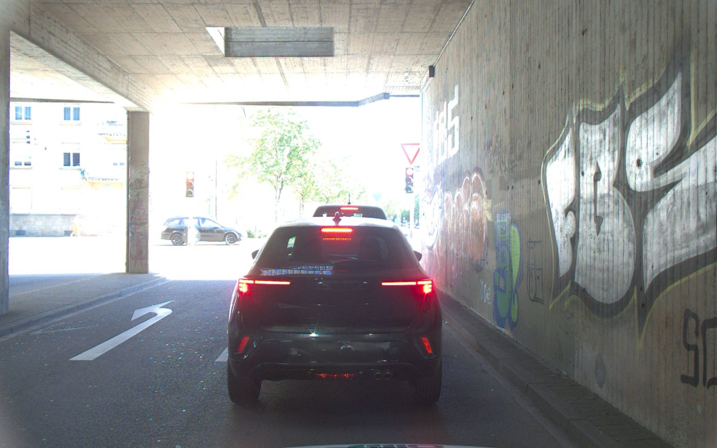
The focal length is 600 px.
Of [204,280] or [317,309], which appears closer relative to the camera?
[317,309]

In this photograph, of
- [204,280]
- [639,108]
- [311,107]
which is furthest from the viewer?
[311,107]

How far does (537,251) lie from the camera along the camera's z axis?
6.83 meters

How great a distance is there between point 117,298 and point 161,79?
5.63 meters

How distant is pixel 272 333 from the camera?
466cm

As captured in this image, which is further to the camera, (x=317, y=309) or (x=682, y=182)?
(x=317, y=309)

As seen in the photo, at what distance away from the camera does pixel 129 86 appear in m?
14.1

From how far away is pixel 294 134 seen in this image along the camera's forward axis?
6093 centimetres

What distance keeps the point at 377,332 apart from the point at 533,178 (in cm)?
330

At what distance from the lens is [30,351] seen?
687cm

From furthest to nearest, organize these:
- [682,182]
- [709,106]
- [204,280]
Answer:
[204,280] > [682,182] > [709,106]

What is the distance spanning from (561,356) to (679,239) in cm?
239

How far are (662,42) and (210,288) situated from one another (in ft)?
36.2

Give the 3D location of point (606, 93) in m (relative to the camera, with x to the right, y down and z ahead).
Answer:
(2.03, -1.02, 5.07)

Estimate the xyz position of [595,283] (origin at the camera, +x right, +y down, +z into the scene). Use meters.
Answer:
(2.03, 0.53, 5.30)

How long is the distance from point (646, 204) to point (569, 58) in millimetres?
2040

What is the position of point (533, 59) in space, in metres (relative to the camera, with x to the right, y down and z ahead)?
(1.96, -1.78, 6.98)

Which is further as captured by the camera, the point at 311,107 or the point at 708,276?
the point at 311,107

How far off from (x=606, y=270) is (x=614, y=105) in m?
1.30

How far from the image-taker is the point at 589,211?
541 centimetres

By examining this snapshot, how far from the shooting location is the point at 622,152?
4777 mm

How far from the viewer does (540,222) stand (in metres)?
6.72

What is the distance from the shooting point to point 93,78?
12.0m
